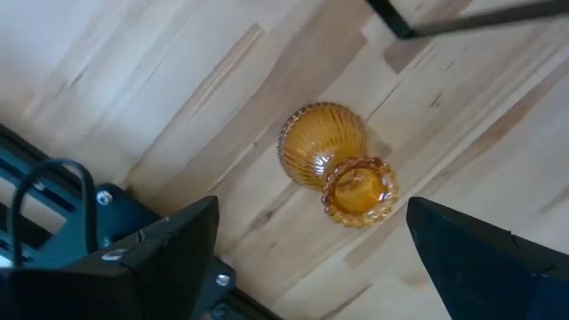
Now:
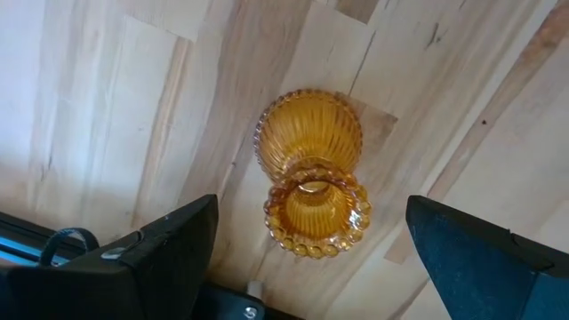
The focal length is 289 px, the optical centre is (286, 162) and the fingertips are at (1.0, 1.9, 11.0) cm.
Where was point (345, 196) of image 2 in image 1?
[379, 181]
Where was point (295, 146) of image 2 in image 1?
[325, 144]
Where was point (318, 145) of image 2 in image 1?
[345, 147]
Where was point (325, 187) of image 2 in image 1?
[363, 176]
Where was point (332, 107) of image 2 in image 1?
[357, 125]
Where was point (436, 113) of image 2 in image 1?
[419, 155]
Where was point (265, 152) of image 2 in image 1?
[290, 143]
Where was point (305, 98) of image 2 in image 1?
[336, 110]
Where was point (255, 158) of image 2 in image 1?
[276, 144]
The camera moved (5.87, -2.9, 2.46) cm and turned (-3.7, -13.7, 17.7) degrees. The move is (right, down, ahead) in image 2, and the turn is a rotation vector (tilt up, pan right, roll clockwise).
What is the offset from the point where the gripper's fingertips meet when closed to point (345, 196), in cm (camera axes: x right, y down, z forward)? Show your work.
Match in image 1: (379, 181)
Lens distortion: small
Corrected for the turn = (379, 181) rotated by (3.7, 13.7, -17.7) degrees = (461, 120)
Disparity in x = 461 - 345 = 116 px
Pixels from centre = 461 - 286 = 175 px
Depth = (focal length * move right - pixels from centre * move ahead) / disparity = (289 * 5.87 - 175 * 2.46) / 116 = (1696.43 - 430.5) / 116 = 1265.93 / 116 = 10.9 cm
Right of the camera = (x - centre x) * depth / focal length = (345 - 286) * 10.9 / 289 = 2.2 cm
Down from the camera = (y - centre y) * depth / focal length = (196 - 162) * 10.9 / 289 = 1.3 cm
From the fingertips = (right, down, depth) - fingertips = (2.2, 1.3, 10.9) - (1.0, 1.9, 11.0) = (1.2, -0.6, -0.1) cm
Between the fingers? yes
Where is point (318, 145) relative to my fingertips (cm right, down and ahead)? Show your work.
Match in image 1: (345, 147)
Lens distortion: small
Corrected for the turn = (345, 147) rotated by (3.7, 13.7, -17.7) degrees = (411, 96)
Disparity in x = 411 - 318 = 93 px
Pixels from centre = 411 - 286 = 125 px
Depth = (focal length * move right - pixels from centre * move ahead) / disparity = (289 * 5.87 - 125 * 2.46) / 93 = (1696.43 - 307.5) / 93 = 1388.93 / 93 = 14.9 cm
Right of the camera = (x - centre x) * depth / focal length = (318 - 286) * 14.9 / 289 = 1.6 cm
Down from the camera = (y - centre y) * depth / focal length = (145 - 162) * 14.9 / 289 = -0.9 cm
From the fingertips = (right, down, depth) - fingertips = (1.6, -0.9, 14.9) - (1.0, 1.9, 11.0) = (0.6, -2.8, 3.9) cm
Between the fingers? no
